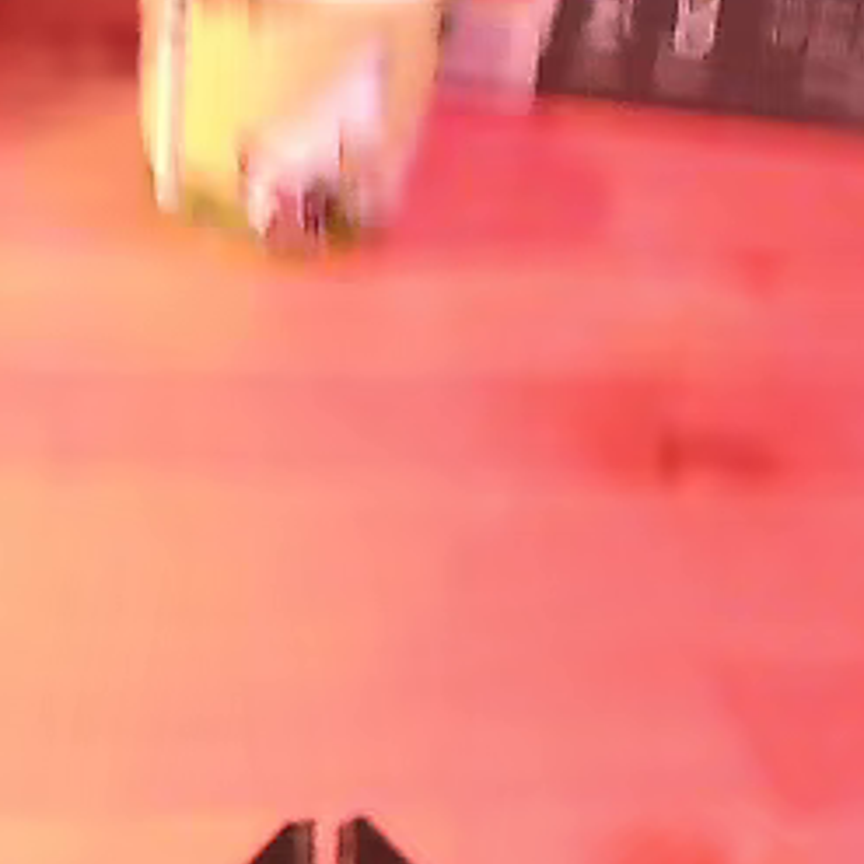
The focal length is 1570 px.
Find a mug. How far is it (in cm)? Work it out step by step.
Position in the image: (295, 26)
Edge pixels: (142, 25), (439, 30)
Size in the image = sqrt((439 - 142)^2 + (30 - 25)^2) = 297 px
Physical size ≈ 7.2 cm
Depth = focal length * physical size / size in the image = 1570 * 7.2 / 297 = 38.1 cm
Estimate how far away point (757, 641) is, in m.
0.33
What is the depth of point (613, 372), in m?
0.40
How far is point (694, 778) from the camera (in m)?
0.30
